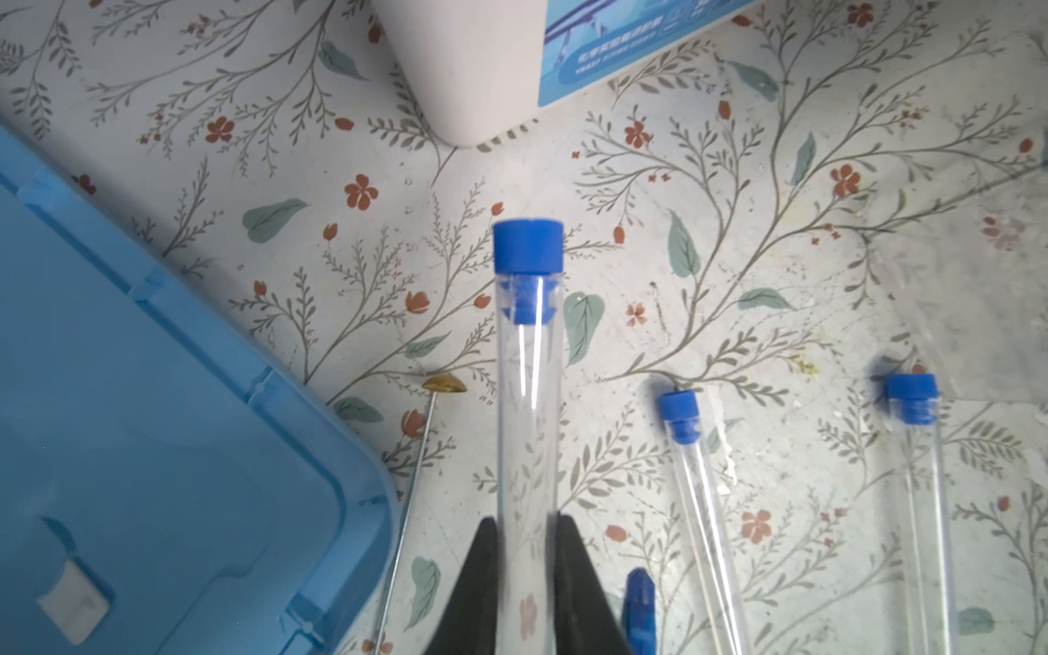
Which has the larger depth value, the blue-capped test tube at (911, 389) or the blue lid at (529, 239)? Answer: blue-capped test tube
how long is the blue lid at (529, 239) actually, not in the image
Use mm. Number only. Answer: 14
